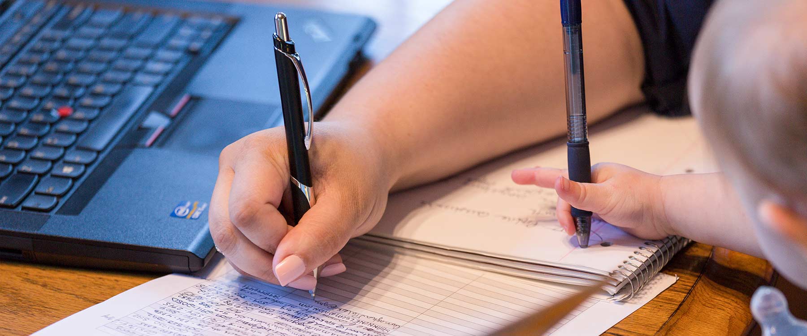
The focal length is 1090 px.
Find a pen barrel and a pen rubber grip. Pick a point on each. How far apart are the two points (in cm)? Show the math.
Pen barrel: at (292, 114), depth ~ 51.1 cm
Pen rubber grip: at (579, 169), depth ~ 55.2 cm
Gap across the image ~ 14.4 cm
Depth gap = 55.2 - 51.1 = 4.1 cm
Distance = sqrt(gap across the image**2 + depth gap**2) = sqrt(14.4**2 + 4.1**2) = 15.0 cm
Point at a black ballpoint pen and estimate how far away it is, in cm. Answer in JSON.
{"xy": [294, 122], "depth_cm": 51.4}
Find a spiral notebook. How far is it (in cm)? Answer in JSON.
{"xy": [528, 212], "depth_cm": 59.4}
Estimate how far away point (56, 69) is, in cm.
68.6
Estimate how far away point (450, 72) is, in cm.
63.5
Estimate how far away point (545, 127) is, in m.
0.66
